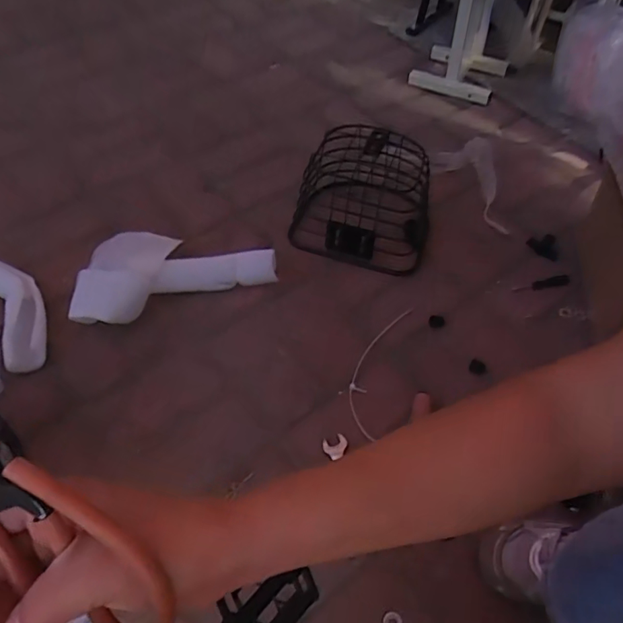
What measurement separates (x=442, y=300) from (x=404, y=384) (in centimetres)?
17.6

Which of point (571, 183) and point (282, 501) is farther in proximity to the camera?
point (571, 183)

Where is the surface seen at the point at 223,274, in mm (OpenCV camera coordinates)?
(-141, -59, 835)

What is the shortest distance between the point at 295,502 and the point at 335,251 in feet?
2.10

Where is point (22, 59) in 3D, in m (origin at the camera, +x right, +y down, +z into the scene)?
(-0.674, -0.588, 1.263)

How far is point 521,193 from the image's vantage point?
0.94m

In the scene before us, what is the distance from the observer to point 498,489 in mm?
275

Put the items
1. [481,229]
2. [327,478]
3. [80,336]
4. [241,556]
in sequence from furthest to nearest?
[481,229]
[80,336]
[327,478]
[241,556]

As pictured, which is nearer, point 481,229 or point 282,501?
point 282,501

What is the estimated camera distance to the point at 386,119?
3.755 feet

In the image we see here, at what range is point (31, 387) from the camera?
0.75 m

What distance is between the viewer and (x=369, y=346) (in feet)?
2.57

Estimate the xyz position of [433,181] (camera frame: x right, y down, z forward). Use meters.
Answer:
(0.235, -0.248, 0.962)

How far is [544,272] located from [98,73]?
115.8cm

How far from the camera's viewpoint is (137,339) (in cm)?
79.4

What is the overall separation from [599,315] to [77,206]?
886mm

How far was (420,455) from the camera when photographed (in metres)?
0.28

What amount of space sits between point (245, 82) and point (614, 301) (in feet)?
2.67

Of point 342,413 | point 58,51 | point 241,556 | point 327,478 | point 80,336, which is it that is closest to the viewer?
point 241,556

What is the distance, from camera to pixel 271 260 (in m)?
0.84

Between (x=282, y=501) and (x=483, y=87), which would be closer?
(x=282, y=501)

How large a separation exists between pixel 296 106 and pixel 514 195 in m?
0.48

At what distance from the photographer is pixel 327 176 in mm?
935
